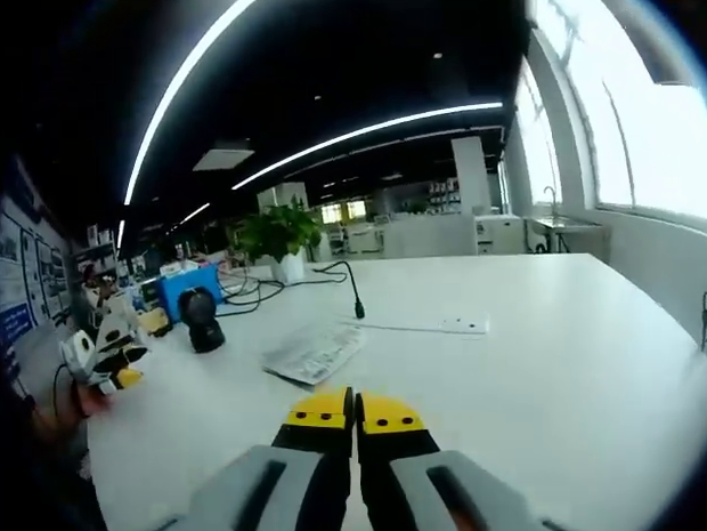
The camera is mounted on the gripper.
If I'm looking through this camera, how far away is the flat white strip located at (x=425, y=324)? Tell me briefly.
It's 0.42 m away.
If I'm looking through this camera, how far away is the black scanner located at (x=203, y=318)? Tell me briefly.
It's 0.43 m away.
If I'm looking through this camera, how far away is the potted plant located at (x=277, y=238)? Tell me briefly.
It's 0.87 m away.
